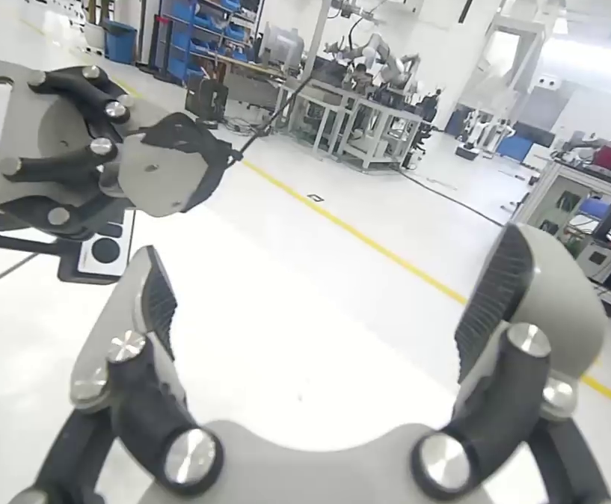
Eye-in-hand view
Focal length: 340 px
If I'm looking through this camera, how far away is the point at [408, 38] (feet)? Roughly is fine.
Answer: 18 feet
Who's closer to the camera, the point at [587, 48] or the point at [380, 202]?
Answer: The point at [380, 202]
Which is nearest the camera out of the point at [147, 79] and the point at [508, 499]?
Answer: The point at [508, 499]
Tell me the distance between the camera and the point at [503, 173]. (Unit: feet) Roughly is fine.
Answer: 19 feet
